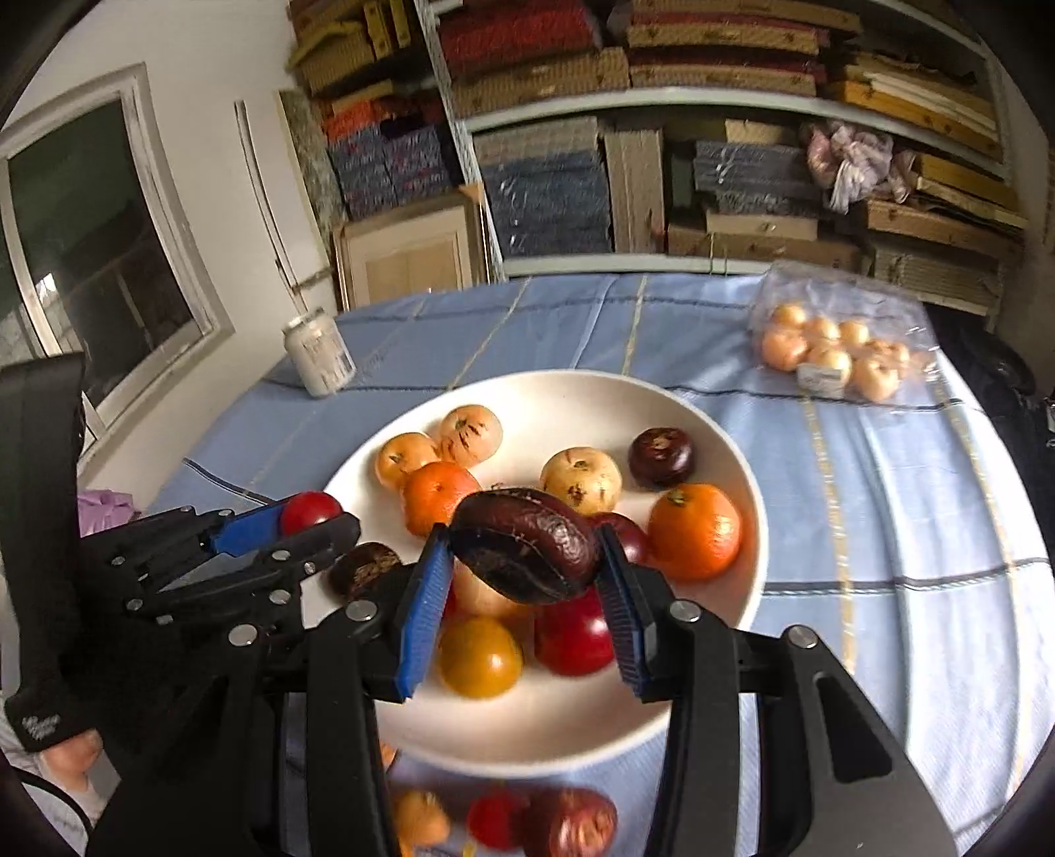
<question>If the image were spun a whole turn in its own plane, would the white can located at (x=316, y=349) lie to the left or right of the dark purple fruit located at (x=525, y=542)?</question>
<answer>Left.</answer>
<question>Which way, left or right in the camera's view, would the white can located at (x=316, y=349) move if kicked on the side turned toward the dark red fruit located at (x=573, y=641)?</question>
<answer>Left.</answer>
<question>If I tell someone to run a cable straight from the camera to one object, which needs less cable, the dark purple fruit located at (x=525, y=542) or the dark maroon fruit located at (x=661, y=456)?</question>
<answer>The dark purple fruit.</answer>
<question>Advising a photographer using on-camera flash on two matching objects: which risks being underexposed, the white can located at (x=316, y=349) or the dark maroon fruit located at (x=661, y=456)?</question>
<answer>The white can.</answer>
